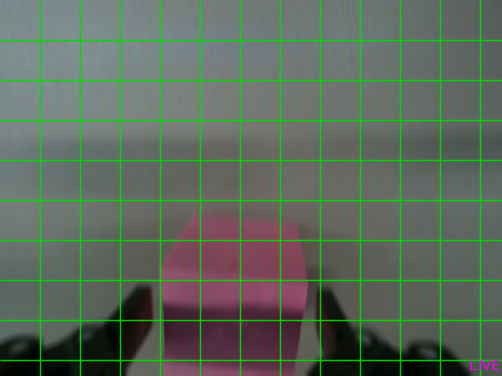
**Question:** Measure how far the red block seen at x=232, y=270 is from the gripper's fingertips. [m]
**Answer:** 0.048 meters

